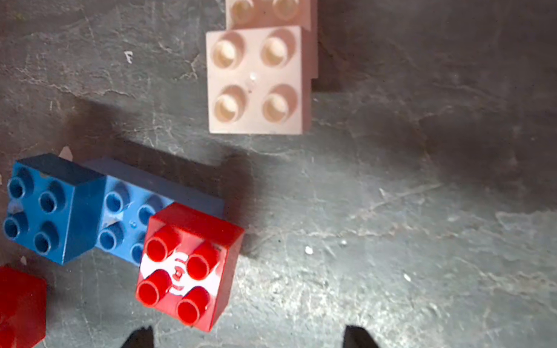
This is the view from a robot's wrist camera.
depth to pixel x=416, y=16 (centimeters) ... 14.9
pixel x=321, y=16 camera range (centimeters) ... 15.6
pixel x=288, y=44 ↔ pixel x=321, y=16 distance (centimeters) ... 4.3
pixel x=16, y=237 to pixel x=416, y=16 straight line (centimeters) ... 17.5
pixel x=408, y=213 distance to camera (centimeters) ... 16.4
